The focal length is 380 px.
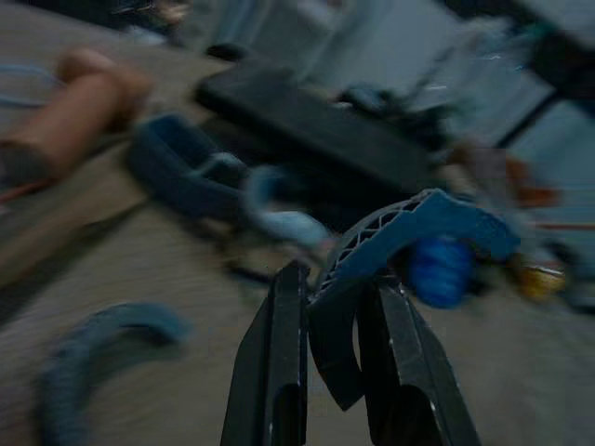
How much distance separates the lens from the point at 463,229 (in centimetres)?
9.0

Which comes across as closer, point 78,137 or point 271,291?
point 271,291

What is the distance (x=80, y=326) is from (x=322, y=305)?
144mm

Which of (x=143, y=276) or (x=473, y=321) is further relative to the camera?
(x=473, y=321)

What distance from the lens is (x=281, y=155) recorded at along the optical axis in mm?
324

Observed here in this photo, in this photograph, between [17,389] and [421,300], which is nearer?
[17,389]

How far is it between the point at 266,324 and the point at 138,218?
19.9 centimetres

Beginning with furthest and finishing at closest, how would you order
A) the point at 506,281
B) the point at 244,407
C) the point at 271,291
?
the point at 506,281, the point at 271,291, the point at 244,407

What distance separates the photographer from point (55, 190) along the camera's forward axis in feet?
0.73

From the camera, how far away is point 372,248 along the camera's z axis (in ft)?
0.28

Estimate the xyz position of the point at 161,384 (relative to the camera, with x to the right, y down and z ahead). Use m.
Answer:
(-0.065, 0.075, 0.174)

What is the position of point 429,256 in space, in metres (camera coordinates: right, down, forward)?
(0.114, 0.031, 0.335)

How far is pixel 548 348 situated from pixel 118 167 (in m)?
0.43

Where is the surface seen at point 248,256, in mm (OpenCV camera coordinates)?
(-35, 23, 252)

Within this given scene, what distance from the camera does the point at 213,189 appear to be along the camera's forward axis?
246 millimetres

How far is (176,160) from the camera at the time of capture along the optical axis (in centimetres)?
24.4

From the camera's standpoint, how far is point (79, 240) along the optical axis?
21.2cm

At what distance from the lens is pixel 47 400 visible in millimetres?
146

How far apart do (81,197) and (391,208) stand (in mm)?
212

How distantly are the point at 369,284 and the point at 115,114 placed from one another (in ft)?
0.83

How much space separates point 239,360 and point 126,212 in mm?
203

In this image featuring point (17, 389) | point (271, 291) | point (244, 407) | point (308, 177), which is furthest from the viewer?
point (308, 177)

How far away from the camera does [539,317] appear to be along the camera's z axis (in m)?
0.44
